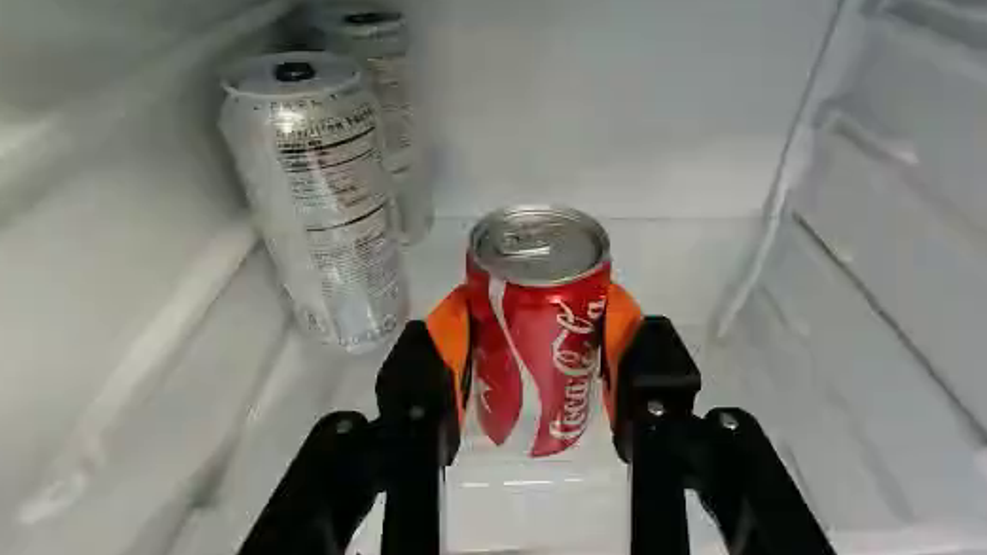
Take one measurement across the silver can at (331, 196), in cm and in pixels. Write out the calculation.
Physical span ≈ 6.1 cm
Edges: (261, 224), (388, 174)
Apparent span = √((388 - 261)² + (224 - 174)²) = 136 px
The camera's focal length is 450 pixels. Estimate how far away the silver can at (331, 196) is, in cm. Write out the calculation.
Distance = focal length × physical span / apparent span = 450 × 6.1 / 136 = 20.2 cm
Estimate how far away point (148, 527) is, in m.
0.170
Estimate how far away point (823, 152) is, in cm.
35.8
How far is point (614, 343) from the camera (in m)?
0.156
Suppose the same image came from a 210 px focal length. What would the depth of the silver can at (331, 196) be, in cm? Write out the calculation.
Distance = focal length × physical span / apparent span = 210 × 6.1 / 136 = 9.4 cm
